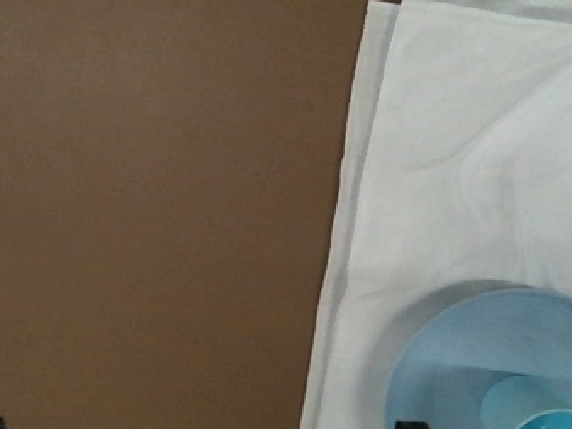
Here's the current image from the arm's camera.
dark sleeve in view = no
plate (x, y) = (493, 338)
